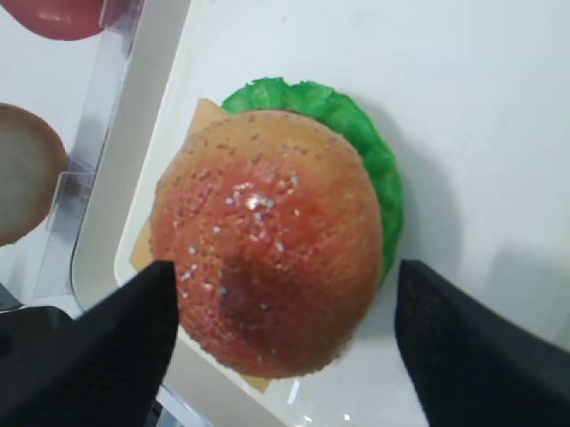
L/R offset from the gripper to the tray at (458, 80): right: 7.1 cm
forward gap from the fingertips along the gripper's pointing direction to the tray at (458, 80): 8.0 cm
